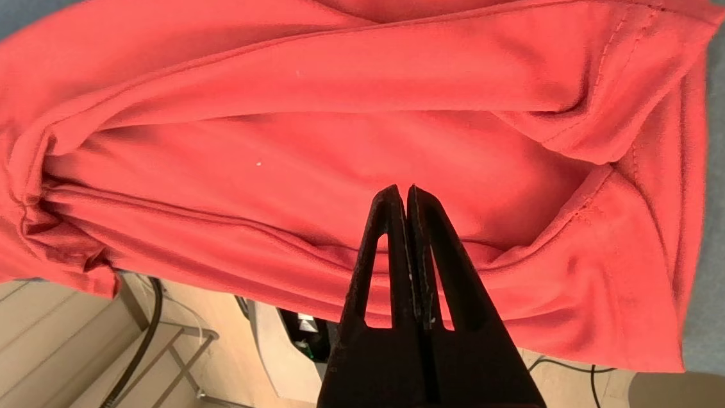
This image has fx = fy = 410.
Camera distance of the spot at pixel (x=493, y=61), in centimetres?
13.8 cm

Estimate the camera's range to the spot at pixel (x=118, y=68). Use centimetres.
20.2 cm

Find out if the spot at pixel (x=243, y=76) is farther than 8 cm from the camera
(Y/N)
Y

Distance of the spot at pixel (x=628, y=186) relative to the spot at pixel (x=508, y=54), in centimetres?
6.9 cm

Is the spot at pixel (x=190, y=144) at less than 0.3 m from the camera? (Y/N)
Y

